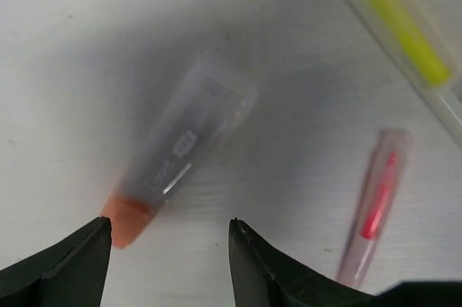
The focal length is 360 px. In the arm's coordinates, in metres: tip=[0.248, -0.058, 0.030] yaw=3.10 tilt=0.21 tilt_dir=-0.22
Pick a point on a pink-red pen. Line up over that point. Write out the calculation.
Pink-red pen: pixel (389, 161)
Where the gripper would land: (177, 195)
Gap right in the picture: about 0.077 m
Gap up in the picture: about 0.036 m
Picture right, in the arm's axes = (cos(yaw), sin(yaw)) = (cos(3.10), sin(3.10)) = (-0.999, 0.042)
Picture up, in the arm's axes = (-sin(yaw), cos(yaw)) = (-0.042, -0.999)
Move = gap right * picture right + gap up * picture up = 0.077 * (-0.999, 0.042) + 0.036 * (-0.042, -0.999) = (-0.078, -0.033) m
Target = tip + move = (0.248, -0.058) + (-0.078, -0.033) = (0.170, -0.091) m
Distance to move = sqrt((-0.078)^2 + (-0.033)^2) = 0.085 m
Lined up to begin with (within 0.02 m)? 0.085 >= 0.02, so no
